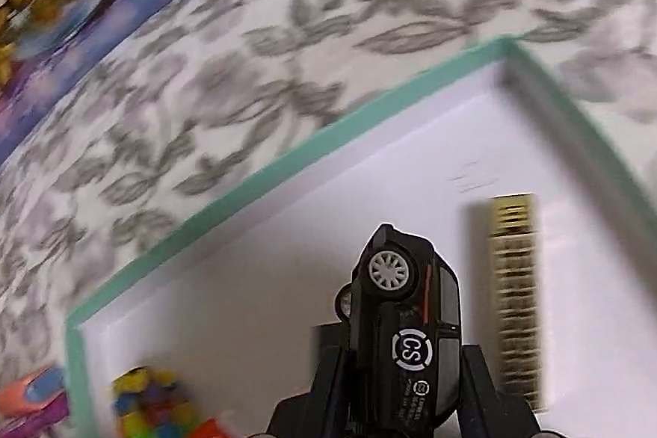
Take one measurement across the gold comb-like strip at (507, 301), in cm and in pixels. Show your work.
Physical size ≈ 1.6 cm
Edge pixels: (491, 302), (538, 301)
Size in the image = √((538 − 491)² + (302 − 301)²) = 47 px
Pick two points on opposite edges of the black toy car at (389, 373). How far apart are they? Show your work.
Physical size ≈ 2.6 cm
Edge pixels: (351, 375), (460, 371)
Size in the image = √((460 − 351)² + (375 − 371)²) = 109 px
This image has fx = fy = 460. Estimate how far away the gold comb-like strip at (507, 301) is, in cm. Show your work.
Depth = focal length × physical size / size in the image = 460 × 1.6 / 47 = 15.7 cm
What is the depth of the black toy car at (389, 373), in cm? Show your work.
Depth = focal length × physical size / size in the image = 460 × 2.6 / 109 = 11.0 cm
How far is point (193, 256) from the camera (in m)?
0.225
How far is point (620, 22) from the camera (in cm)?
20.1
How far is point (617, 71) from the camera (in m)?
0.193
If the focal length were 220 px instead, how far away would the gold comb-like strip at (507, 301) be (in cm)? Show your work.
Depth = focal length × physical size / size in the image = 220 × 1.6 / 47 = 7.5 cm
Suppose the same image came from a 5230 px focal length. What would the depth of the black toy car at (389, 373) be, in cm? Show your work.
Depth = focal length × physical size / size in the image = 5230 × 2.6 / 109 = 124.8 cm
